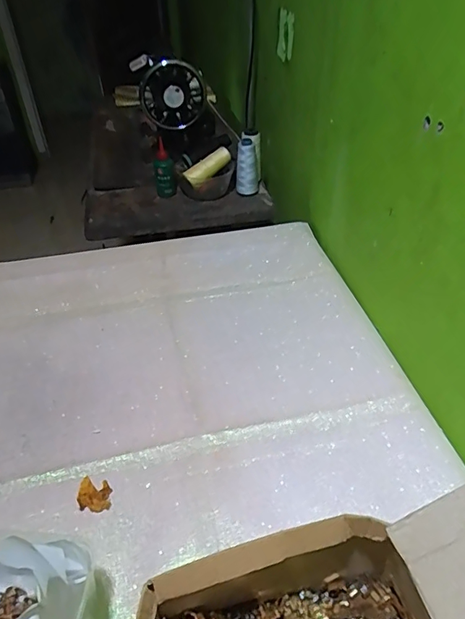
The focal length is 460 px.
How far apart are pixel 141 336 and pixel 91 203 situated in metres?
0.427

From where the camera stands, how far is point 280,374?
587 millimetres

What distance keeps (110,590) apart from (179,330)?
0.335 meters

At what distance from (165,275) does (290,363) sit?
270mm

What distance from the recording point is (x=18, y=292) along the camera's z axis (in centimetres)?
75.7

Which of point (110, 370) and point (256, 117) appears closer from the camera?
point (110, 370)

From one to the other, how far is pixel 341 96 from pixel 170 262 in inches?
14.35

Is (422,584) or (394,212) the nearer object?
(422,584)

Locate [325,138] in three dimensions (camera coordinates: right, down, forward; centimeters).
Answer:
(14.8, -27.4, 73.1)

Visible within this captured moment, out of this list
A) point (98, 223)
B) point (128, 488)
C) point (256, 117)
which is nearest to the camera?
point (128, 488)

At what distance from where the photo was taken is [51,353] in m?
0.636

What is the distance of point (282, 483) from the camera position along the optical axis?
48.9 centimetres

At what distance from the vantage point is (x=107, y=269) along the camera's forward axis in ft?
2.543

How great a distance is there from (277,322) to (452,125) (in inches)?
13.07

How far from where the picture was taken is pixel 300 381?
57.8 cm

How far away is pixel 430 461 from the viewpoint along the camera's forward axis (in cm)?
50.1

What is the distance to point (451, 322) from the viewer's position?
0.479m

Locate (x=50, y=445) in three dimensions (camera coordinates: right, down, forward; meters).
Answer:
(-0.213, 0.159, 0.536)

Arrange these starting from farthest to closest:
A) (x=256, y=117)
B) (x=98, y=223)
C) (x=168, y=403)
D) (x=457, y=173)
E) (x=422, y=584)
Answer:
(x=256, y=117) > (x=98, y=223) > (x=168, y=403) > (x=457, y=173) > (x=422, y=584)

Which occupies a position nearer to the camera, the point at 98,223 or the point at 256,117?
the point at 98,223

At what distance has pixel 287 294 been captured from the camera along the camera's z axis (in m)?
0.712

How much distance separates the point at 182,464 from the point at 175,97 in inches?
27.99

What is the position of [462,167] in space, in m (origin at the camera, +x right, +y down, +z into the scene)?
(0.219, -0.135, 0.436)
